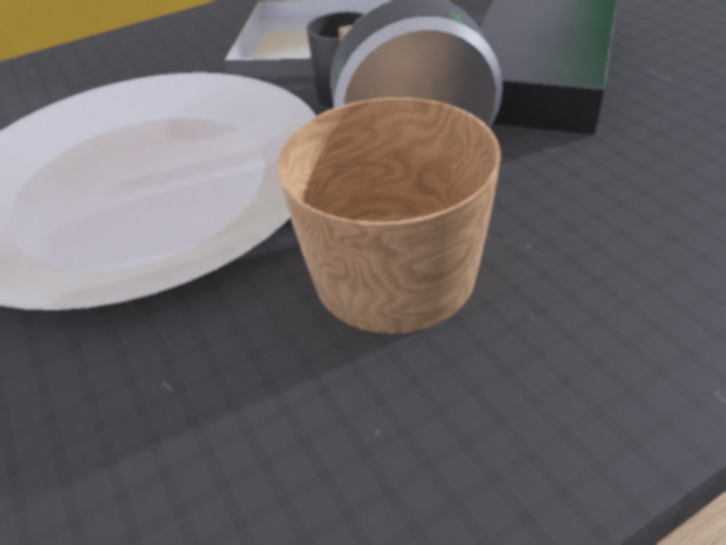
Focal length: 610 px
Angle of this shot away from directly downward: 46 deg
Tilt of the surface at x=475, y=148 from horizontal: 86 deg
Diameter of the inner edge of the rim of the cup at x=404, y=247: 8.4 cm
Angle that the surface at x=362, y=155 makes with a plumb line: 5 deg
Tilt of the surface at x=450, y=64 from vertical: 0 deg
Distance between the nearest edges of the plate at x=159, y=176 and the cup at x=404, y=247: 1.6 cm
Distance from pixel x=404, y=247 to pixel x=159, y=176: 19.2 cm
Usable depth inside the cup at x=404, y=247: 6.0 cm
